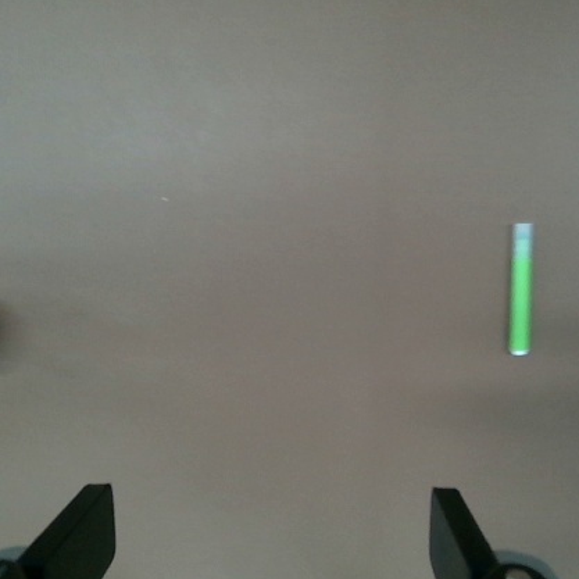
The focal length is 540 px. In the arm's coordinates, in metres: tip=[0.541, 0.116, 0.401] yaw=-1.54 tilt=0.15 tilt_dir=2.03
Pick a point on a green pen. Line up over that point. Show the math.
Green pen: pixel (522, 232)
Spot straight below the gripper: (354, 292)
Error right in the picture ≈ 0.165 m
Error up in the picture ≈ 0.062 m
Picture right, in the arm's axes = (cos(yaw), sin(yaw)) = (cos(-1.54), sin(-1.54)) = (0.031, -1.000)
Picture up, in the arm's axes = (-sin(yaw), cos(yaw)) = (1.000, 0.031)
Move = error right × picture right + error up × picture up = 0.165 × (0.031, -1.000) + 0.062 × (1.000, 0.031) = (0.067, -0.163) m
New position = tip + move = (0.541, 0.116) + (0.067, -0.163) = (0.608, -0.047) m
Distance to move = √(0.067² + (-0.163)²) = 0.176 m
Lined up already (within 0.02 m)? 0.176 ≥ 0.02, so no
